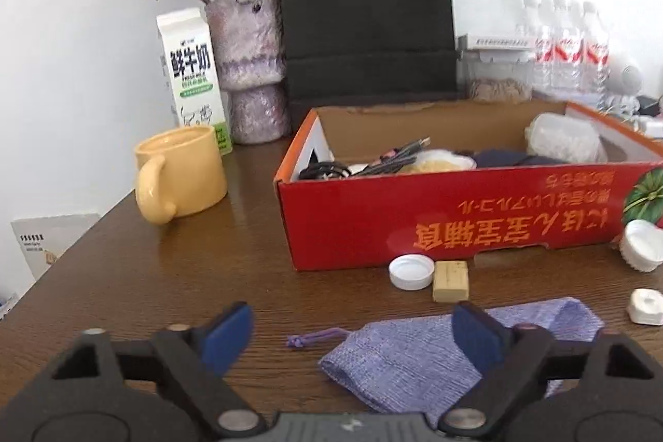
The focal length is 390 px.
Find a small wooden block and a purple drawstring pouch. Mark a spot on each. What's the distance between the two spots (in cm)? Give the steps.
Small wooden block: pixel (452, 287), depth ≈ 23.0 cm
Purple drawstring pouch: pixel (408, 364), depth ≈ 17.4 cm
Offset across the image ≈ 4.3 cm
Depth offset = 23.0 − 17.4 = 5.6 cm
Straight-line distance = √(offset across the image² + depth offset²) = √(4.3² + 5.6²) = 7.1 cm
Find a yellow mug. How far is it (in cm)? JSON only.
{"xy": [180, 180], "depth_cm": 36.7}
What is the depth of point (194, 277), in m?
0.284
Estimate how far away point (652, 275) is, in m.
0.222
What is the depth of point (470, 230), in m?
0.259
